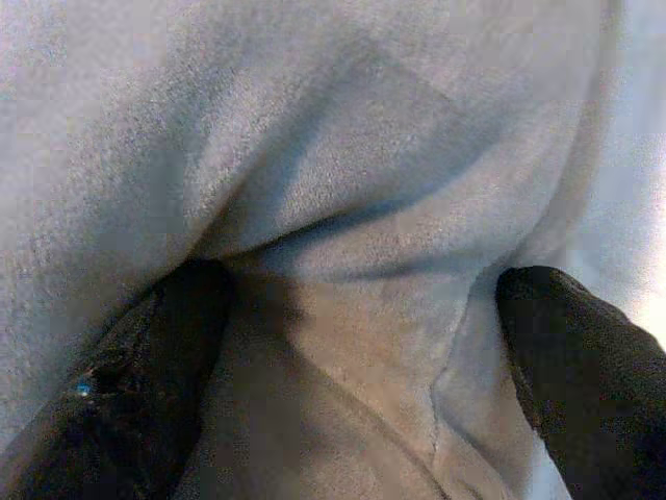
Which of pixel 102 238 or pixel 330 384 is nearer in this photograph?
pixel 102 238

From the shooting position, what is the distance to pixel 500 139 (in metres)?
0.07

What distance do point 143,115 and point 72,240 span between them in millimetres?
21

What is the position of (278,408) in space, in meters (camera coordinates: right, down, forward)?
(-0.012, 0.035, 0.090)

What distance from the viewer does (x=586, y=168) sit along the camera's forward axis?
9.8 centimetres

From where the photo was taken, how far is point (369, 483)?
8.6cm

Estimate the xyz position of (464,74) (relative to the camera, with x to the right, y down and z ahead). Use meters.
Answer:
(0.021, -0.027, 0.066)

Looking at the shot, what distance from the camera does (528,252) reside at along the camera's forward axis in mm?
96

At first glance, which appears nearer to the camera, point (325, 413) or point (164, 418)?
point (164, 418)

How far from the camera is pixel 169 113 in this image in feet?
0.20

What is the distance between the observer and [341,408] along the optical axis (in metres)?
0.09

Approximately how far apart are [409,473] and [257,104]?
78mm

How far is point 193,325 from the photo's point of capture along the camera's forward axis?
0.07m

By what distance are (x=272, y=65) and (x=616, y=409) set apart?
0.234ft

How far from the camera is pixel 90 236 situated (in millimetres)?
64

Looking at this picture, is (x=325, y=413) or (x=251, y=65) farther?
(x=325, y=413)

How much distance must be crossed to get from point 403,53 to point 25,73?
5.6cm

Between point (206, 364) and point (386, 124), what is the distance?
0.06 meters

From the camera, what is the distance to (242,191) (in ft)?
0.23

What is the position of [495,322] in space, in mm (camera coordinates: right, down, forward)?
(37, 17, 94)

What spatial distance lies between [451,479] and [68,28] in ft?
0.35
